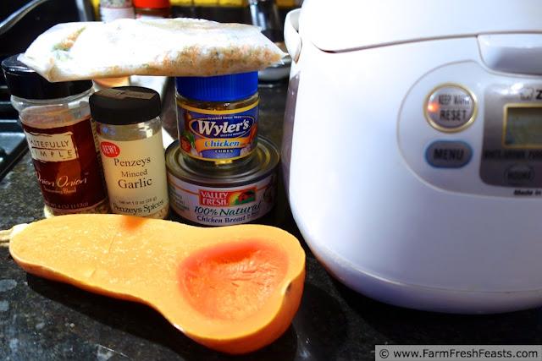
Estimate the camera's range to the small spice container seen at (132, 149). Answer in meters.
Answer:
about 0.46 meters
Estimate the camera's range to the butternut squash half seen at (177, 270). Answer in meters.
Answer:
about 0.43 meters
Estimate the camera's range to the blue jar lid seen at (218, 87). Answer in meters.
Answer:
about 0.45 meters
